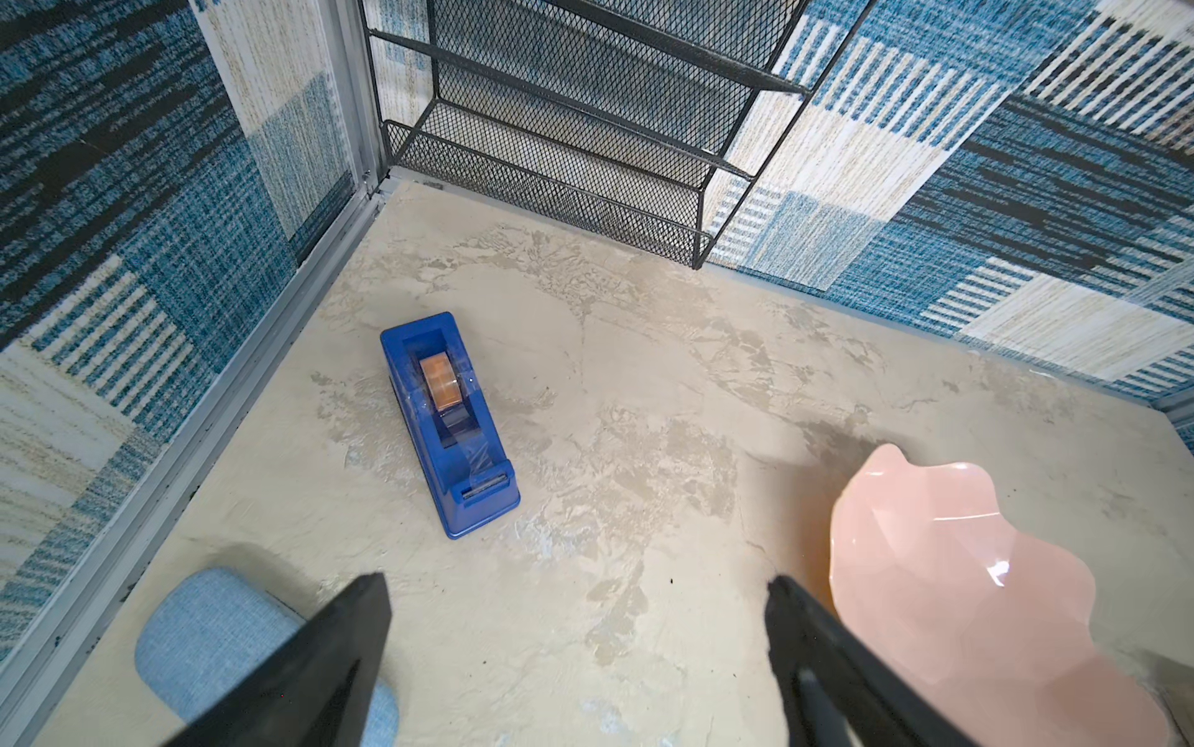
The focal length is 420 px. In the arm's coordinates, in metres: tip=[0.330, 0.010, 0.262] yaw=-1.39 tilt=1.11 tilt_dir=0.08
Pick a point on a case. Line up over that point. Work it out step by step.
Case: at (213, 627)
Spot straight below the gripper: (499, 662)
Error right in the image: about -0.165 m
Error up in the image: about 0.013 m
Image right, in the arm's axes = (cos(yaw), sin(yaw)) = (cos(-1.39), sin(-1.39)) = (0.180, -0.984)
Image up, in the arm's axes = (-sin(yaw), cos(yaw)) = (0.984, 0.180)
Move = error right * image right + error up * image up = -0.165 * (0.180, -0.984) + 0.013 * (0.984, 0.180) = (-0.017, 0.165) m
New position = tip + move = (0.330, 0.010) + (-0.017, 0.165) = (0.313, 0.175) m
Distance to move = sqrt((-0.017)^2 + 0.165^2) = 0.166 m
Lined up already (within 0.02 m)? 0.166 >= 0.02, so no
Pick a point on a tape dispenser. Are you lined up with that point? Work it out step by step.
Tape dispenser: at (453, 421)
Spot straight below the gripper: (499, 662)
Error right in the image: about -0.054 m
Error up in the image: about 0.140 m
Image right, in the arm's axes = (cos(yaw), sin(yaw)) = (cos(-1.39), sin(-1.39)) = (0.180, -0.984)
Image up, in the arm's axes = (-sin(yaw), cos(yaw)) = (0.984, 0.180)
Move = error right * image right + error up * image up = -0.054 * (0.180, -0.984) + 0.140 * (0.984, 0.180) = (0.128, 0.078) m
New position = tip + move = (0.330, 0.010) + (0.128, 0.078) = (0.458, 0.088) m
Distance to move = sqrt(0.128^2 + 0.078^2) = 0.150 m
Lined up (within 0.02 m)? 0.150 >= 0.02, so no
